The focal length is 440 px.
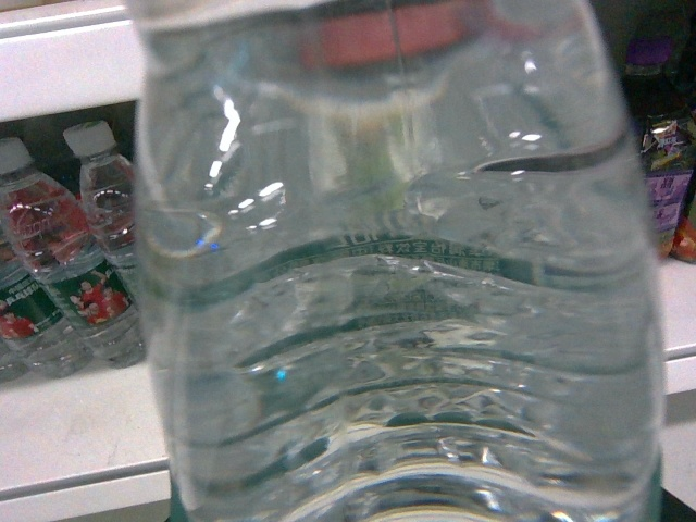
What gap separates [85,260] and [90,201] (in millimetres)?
55

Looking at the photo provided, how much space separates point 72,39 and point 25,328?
0.302m

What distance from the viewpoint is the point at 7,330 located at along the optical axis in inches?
14.94

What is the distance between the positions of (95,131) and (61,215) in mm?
78

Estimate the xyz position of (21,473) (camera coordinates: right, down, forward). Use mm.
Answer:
(-279, 169, 357)

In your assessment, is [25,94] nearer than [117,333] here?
Yes

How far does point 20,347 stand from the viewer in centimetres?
39.3

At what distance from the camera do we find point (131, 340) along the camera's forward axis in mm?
417

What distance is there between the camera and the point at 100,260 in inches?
14.62

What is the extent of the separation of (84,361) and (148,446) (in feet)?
0.470

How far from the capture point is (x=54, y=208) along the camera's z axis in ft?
1.129

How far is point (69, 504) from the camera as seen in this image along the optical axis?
34.2cm

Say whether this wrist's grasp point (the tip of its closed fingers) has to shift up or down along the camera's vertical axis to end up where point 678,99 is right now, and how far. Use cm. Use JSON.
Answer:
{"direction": "up", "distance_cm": 18.1}

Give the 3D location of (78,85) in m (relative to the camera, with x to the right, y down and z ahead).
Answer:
(-0.125, -0.083, 0.193)

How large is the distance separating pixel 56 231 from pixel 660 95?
1.756 ft

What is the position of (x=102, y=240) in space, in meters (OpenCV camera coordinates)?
(-0.207, -0.024, 0.350)

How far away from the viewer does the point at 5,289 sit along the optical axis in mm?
365

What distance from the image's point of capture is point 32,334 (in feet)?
1.286

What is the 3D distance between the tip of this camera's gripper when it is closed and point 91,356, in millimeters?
452

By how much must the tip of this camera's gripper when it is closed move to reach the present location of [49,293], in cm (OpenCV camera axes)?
(-27.2, -0.4, 26.6)

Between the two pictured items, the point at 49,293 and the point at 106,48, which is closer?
the point at 106,48

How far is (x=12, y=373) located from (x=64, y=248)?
18.7 cm

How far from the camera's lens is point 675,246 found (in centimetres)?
43.9
